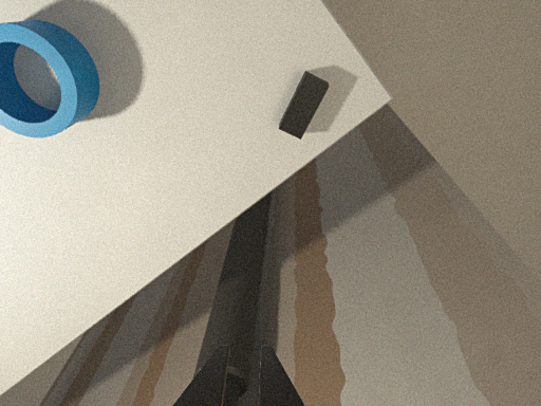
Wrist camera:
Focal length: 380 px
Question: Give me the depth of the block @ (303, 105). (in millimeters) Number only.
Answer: 384

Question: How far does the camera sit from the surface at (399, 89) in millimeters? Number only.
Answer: 1270

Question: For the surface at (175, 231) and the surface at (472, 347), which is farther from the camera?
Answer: surface at (175, 231)

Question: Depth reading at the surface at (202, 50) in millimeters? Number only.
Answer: 384

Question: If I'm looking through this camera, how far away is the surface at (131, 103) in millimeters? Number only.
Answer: 414

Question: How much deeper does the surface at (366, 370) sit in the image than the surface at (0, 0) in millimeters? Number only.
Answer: 126

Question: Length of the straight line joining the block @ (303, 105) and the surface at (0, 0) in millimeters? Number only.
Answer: 315

